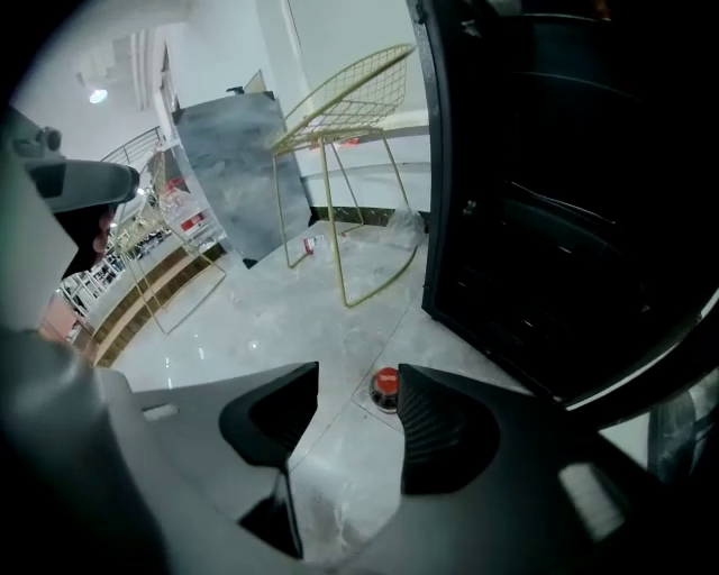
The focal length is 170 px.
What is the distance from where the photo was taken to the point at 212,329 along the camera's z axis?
52.1cm

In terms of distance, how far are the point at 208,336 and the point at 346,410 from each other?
57.0 centimetres

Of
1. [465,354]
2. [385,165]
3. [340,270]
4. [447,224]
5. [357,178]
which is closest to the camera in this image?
[447,224]

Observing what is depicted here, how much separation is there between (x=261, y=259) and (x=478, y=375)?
985mm

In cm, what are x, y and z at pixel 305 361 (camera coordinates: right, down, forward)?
(-12.0, 18.4, 38.2)

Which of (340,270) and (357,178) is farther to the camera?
(357,178)

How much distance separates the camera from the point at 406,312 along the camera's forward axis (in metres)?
0.426

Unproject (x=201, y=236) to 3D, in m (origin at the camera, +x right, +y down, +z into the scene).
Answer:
(-1.088, -0.349, 0.936)

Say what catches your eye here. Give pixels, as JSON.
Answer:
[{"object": "gold wire chair", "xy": [336, 125]}, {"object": "black fridge", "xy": [561, 202]}]

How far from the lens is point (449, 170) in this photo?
179mm

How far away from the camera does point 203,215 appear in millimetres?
897

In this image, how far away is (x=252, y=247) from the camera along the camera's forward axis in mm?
777

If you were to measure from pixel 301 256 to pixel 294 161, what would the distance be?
22.62 inches

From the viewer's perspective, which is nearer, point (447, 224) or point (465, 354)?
point (447, 224)

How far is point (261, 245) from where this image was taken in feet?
2.667

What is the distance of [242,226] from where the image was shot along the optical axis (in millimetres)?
705

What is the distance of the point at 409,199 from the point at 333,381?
2.259ft

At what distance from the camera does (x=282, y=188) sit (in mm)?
800
